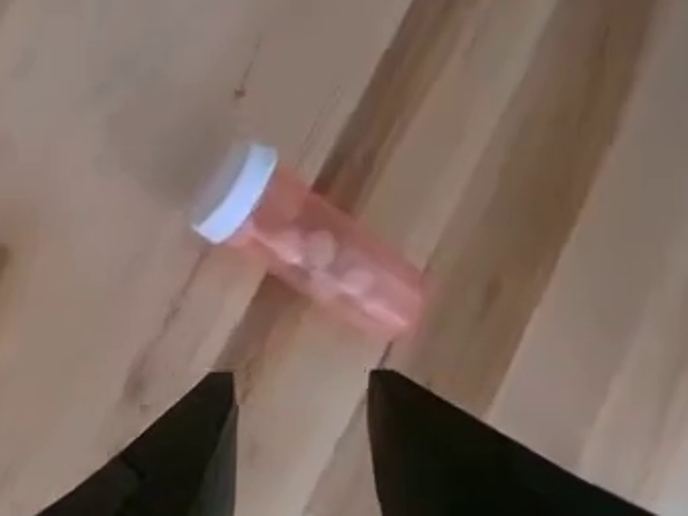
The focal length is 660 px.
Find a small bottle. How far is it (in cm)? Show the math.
Location: (262, 215)
Edge pixels: (292, 287), (337, 210)
Apparent size = sqrt((337 - 292)^2 + (287 - 210)^2) = 89 px
True size: about 2.1 cm
Depth = focal length * true size / apparent size = 660 * 2.1 / 89 = 15.6 cm
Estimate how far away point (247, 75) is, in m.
0.174
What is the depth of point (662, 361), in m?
0.233
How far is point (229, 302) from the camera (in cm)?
17.4
